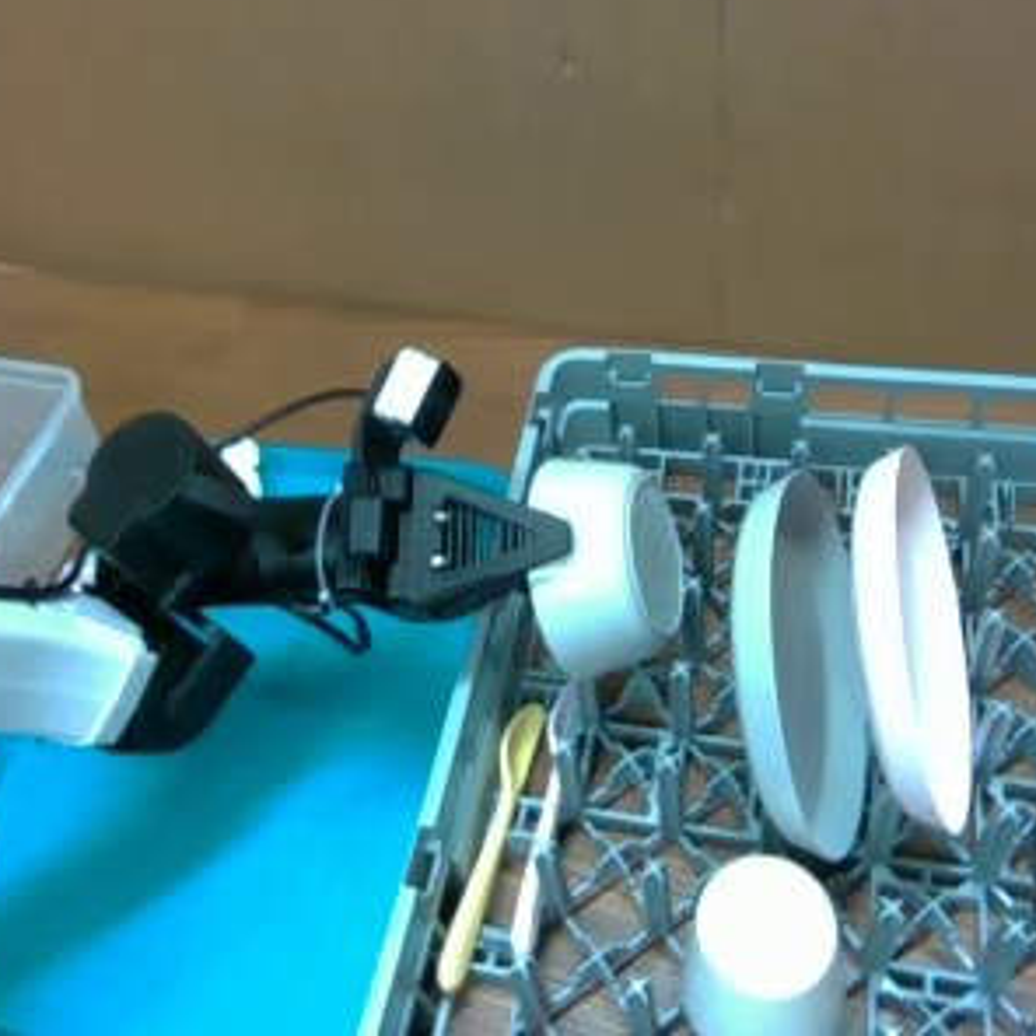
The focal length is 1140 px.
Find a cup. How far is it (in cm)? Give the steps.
Pixel: (607, 593)
Edge pixels: (601, 465), (609, 671)
Apparent size = √((609 − 601)² + (671 − 465)²) = 206 px
Actual size ≈ 10.6 cm
Depth = focal length × actual size / apparent size = 1140 × 10.6 / 206 = 58.7 cm
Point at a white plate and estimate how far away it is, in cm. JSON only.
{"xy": [810, 568], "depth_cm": 57.9}
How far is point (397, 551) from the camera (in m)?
0.543
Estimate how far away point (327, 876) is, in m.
0.631
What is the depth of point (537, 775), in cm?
63.0
